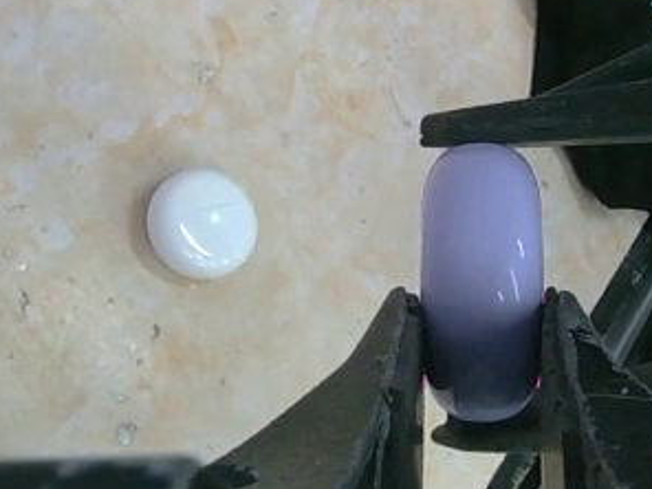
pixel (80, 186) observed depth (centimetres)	38.4
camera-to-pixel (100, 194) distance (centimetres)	38.8
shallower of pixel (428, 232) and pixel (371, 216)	pixel (428, 232)
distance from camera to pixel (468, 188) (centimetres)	13.7
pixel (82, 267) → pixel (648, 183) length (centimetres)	37.2
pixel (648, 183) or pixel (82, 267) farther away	pixel (648, 183)
